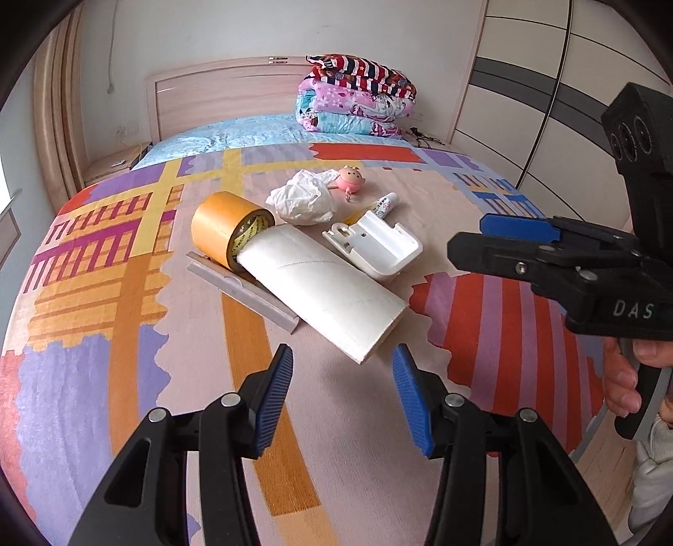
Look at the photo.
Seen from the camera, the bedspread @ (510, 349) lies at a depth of 17 centimetres.
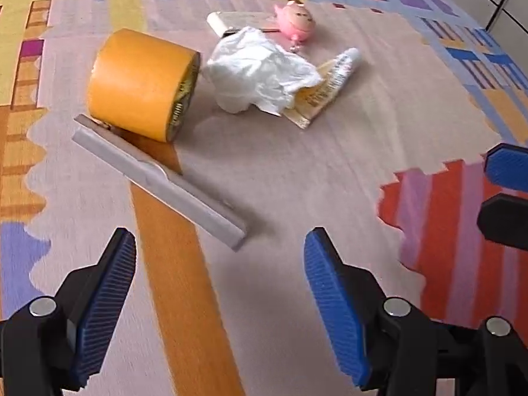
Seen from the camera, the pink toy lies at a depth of 25 centimetres.
